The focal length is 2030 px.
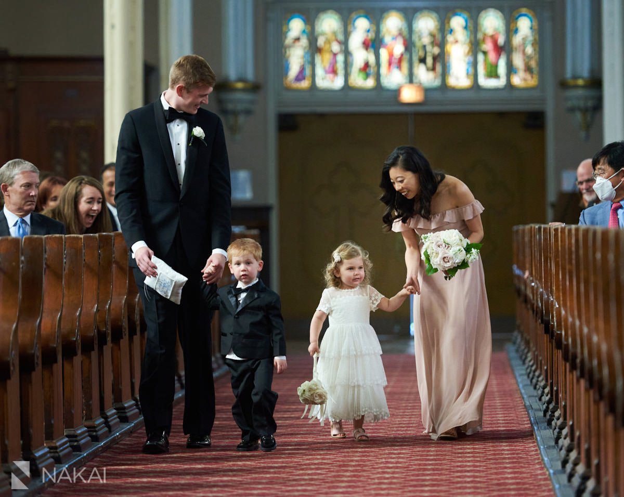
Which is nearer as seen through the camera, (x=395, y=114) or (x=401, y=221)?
(x=401, y=221)

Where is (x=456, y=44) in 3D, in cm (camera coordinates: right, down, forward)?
(195, -274, 2731)

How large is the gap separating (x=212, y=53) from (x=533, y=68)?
4.34 meters

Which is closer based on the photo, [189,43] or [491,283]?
[189,43]

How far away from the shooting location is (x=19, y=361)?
8.03m

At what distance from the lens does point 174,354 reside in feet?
30.4

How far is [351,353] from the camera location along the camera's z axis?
9914 mm

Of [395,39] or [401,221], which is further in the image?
[395,39]

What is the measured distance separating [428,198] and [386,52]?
57.1 ft

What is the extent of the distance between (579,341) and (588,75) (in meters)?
19.1

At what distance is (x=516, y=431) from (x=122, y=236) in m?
2.25

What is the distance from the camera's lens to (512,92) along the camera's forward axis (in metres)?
27.4

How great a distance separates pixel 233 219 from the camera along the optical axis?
27.1 meters

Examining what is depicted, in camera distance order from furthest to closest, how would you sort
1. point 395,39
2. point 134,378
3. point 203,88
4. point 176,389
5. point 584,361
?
point 395,39 → point 176,389 → point 134,378 → point 203,88 → point 584,361

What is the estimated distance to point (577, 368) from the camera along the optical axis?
792 centimetres

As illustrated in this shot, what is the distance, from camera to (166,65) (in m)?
21.6

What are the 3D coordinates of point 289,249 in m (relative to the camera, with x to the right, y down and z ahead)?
(-0.31, 0.01, 28.59)

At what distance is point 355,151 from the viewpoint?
2866cm

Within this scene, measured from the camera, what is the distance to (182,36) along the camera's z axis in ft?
70.0

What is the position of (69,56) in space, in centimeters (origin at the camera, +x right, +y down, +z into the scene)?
(-279, -221, 2345)

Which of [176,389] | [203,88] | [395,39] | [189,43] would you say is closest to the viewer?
[203,88]

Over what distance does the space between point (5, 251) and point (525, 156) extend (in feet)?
69.1

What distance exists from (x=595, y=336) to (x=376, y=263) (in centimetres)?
2160
